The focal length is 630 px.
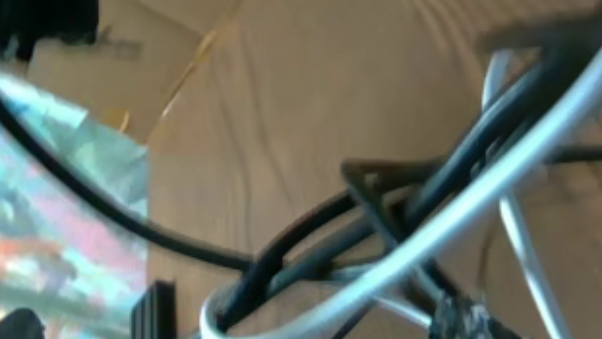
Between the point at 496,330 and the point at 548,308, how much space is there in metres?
0.258

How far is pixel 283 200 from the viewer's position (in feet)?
1.883

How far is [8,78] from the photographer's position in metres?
0.902

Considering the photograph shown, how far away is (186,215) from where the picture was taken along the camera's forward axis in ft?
2.441

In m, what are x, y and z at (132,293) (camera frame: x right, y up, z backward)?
(-0.338, -0.247, -1.238)

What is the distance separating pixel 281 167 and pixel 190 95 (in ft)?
1.146

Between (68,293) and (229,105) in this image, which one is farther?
(68,293)

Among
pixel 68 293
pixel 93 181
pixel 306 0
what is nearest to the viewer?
pixel 306 0

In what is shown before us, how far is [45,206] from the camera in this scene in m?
1.067

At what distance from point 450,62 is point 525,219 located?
0.475 ft

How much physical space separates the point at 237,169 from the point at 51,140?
0.465 metres

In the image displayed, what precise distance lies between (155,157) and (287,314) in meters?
0.497

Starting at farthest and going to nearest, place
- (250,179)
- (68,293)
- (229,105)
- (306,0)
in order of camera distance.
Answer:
(68,293)
(229,105)
(306,0)
(250,179)

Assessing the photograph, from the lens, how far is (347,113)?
539 millimetres

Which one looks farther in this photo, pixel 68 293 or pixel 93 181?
pixel 68 293

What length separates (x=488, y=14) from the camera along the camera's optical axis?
444mm

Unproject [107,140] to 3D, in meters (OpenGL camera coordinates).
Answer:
(-0.321, 0.048, -1.007)

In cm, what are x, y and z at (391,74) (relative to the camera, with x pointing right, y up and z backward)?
(7.1, 7.6, -51.1)

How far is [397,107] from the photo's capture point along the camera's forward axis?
1.599ft

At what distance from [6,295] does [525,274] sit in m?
1.116

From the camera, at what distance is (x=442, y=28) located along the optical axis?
1.572 feet

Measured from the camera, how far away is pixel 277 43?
2.341 feet

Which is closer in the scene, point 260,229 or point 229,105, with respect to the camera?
point 260,229
